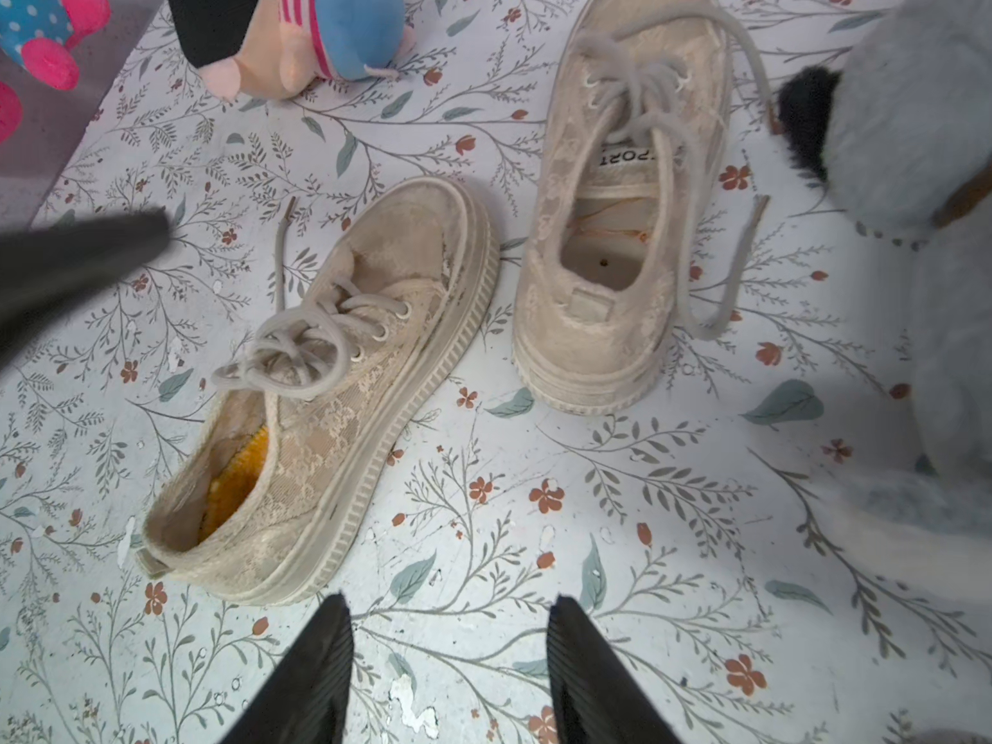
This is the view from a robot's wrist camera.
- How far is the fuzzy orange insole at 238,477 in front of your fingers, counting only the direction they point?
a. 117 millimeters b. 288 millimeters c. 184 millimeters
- a
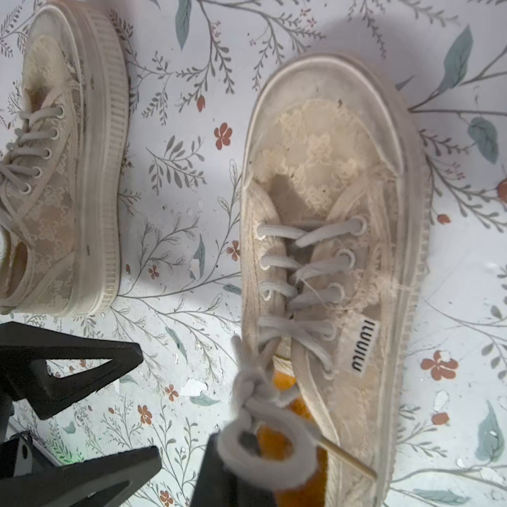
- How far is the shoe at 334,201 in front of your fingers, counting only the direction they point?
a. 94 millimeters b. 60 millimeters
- a
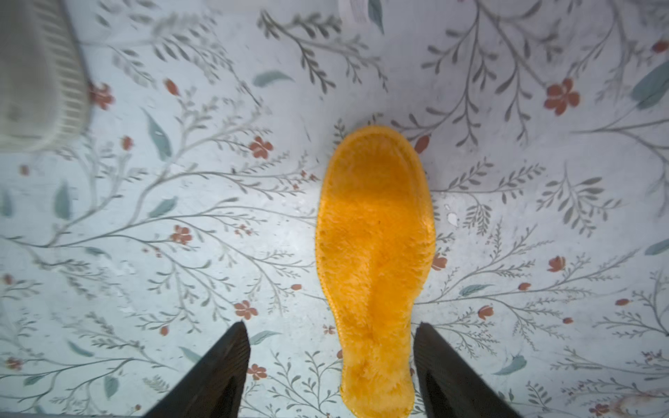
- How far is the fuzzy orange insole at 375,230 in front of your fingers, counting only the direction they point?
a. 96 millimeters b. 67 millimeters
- b
